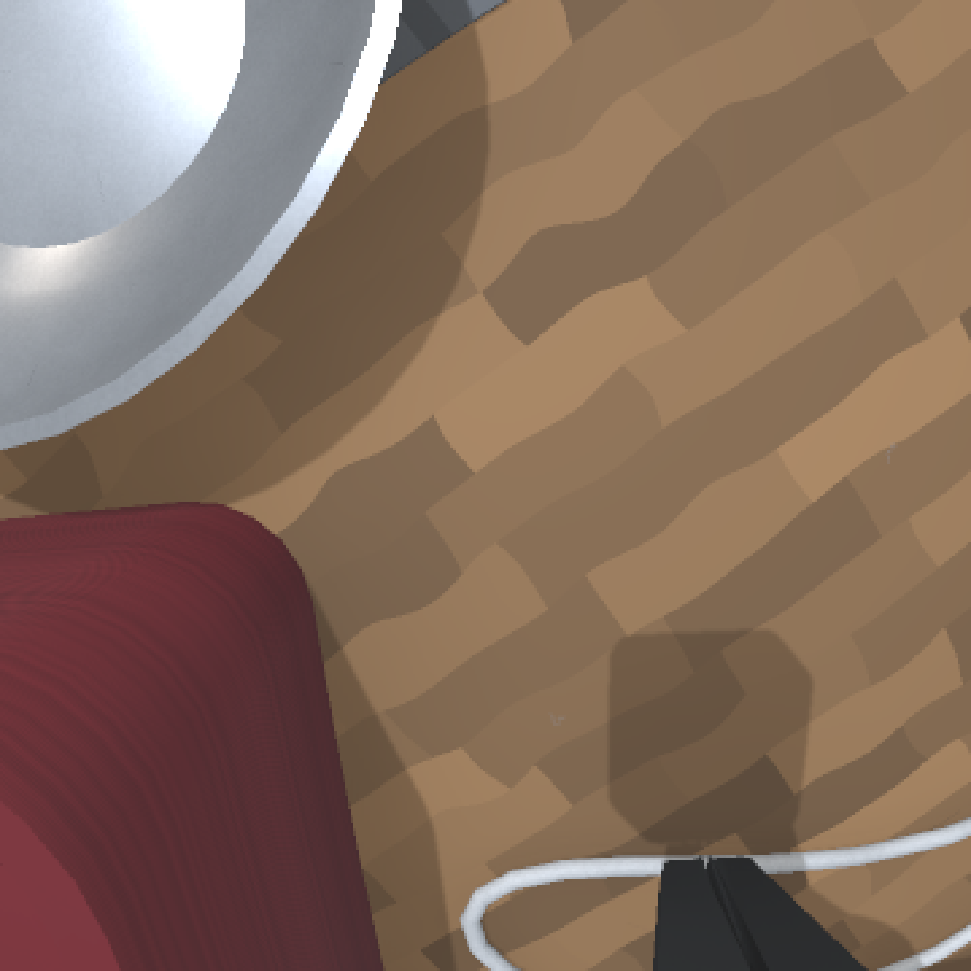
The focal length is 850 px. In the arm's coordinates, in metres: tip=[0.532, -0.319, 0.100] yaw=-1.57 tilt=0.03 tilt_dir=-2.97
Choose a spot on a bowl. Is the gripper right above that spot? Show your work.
Bowl: at (9, 192)
Going straight down, the gripper lands at: (683, 814)
Error right in the picture ≈ -0.118 m
Error up in the picture ≈ 0.115 m
Picture right, in the arm's axes = (cos(yaw), sin(yaw)) = (cos(-1.57), sin(-1.57)) = (0.001, -1.000)
Picture up, in the arm's axes = (-sin(yaw), cos(yaw)) = (1.000, 0.001)
Move = error right * picture right + error up * picture up = -0.118 * (0.001, -1.000) + 0.115 * (1.000, 0.001) = (0.115, 0.118) m
Target = tip + move = (0.532, -0.319) + (0.115, 0.118) = (0.647, -0.201) m
Length of the move = sqrt(0.115^2 + 0.118^2) = 0.165 m
Lined up (within 0.02 m)? 0.165 >= 0.02, so no
